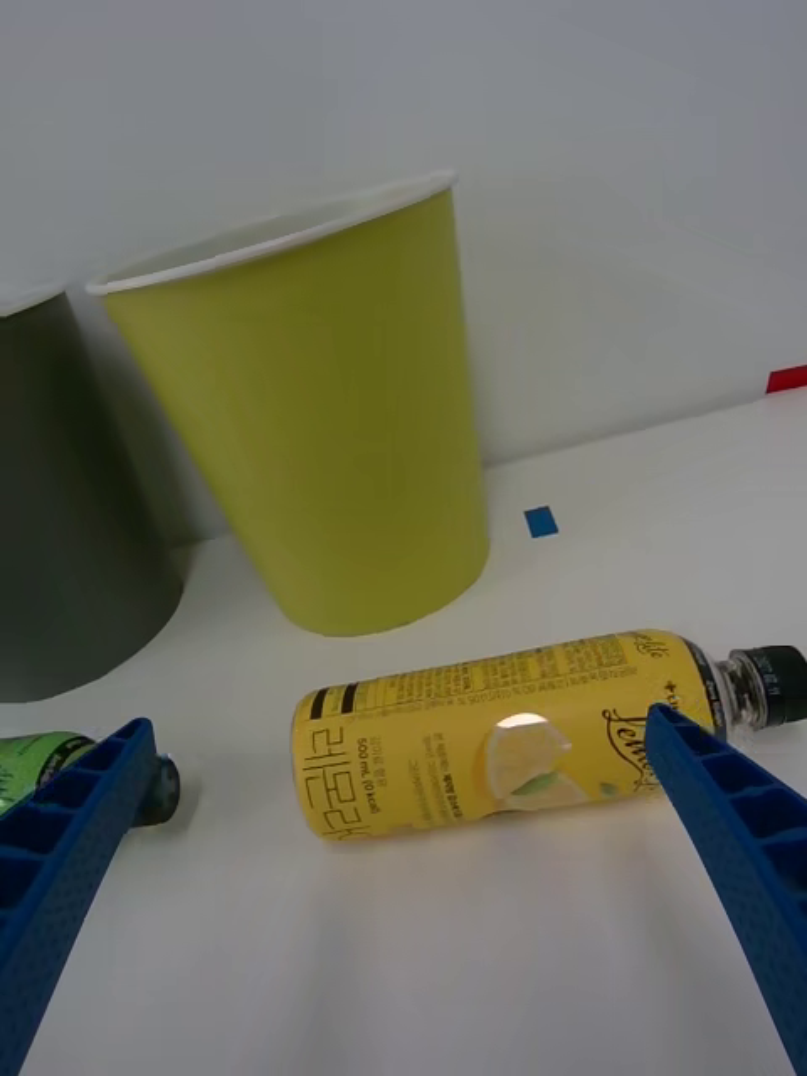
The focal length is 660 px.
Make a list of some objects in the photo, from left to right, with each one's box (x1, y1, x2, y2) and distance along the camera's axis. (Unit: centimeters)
- green bottle: [0, 731, 180, 825]; 29.4 cm
- dark gray paper cup: [0, 294, 182, 703]; 42.1 cm
- yellow-green paper cup: [87, 173, 488, 636]; 31.0 cm
- yellow plastic bottle: [293, 630, 807, 841]; 24.8 cm

